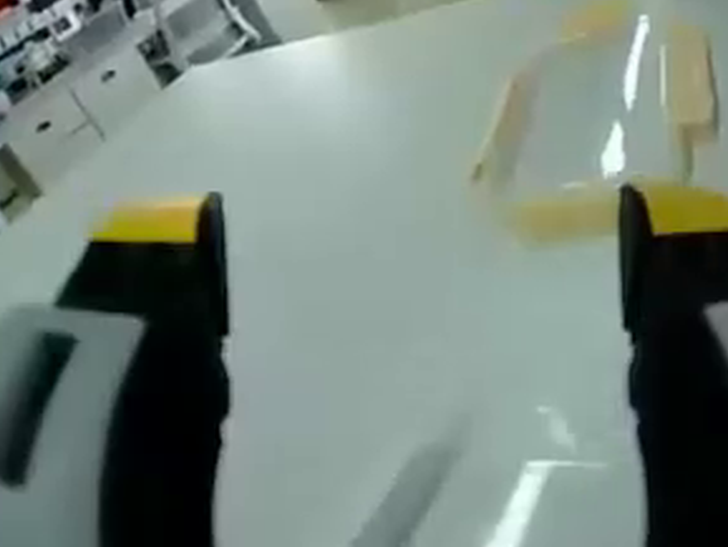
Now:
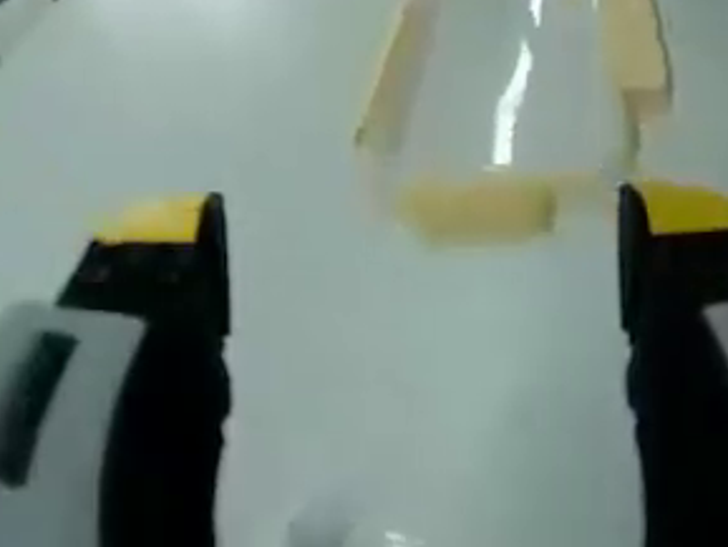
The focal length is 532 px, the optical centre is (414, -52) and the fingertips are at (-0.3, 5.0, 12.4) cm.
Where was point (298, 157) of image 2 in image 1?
[419, 198]
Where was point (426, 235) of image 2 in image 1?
[529, 246]
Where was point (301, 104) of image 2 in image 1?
[422, 158]
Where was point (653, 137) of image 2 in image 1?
[702, 163]
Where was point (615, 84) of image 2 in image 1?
[676, 130]
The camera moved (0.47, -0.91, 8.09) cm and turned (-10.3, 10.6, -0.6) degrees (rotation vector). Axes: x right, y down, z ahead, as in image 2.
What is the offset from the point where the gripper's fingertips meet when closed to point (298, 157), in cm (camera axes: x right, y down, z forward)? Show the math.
Match in image 1: (419, 198)
Lens distortion: too large to triangulate
Depth ≈ 28.9 cm
Right of the camera ≈ -6.8 cm
Down from the camera ≈ 12.2 cm
Offset = (right, down, depth) - fingertips = (-6.8, 12.2, 28.9) - (-0.3, 5.0, 12.4) = (-6.5, 7.2, 16.5) cm
Is that point where the fingertips would close? no
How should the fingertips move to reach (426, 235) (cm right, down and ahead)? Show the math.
Match in image 1: (529, 246)
Lens distortion: too large to triangulate
Depth ≈ 21.4 cm
Right of the camera ≈ 0.5 cm
Down from the camera ≈ 12.9 cm
Offset = (right, down, depth) - fingertips = (0.5, 12.9, 21.4) - (-0.3, 5.0, 12.4) = (0.8, 7.9, 9.0) cm
Is that point where the fingertips would close? no
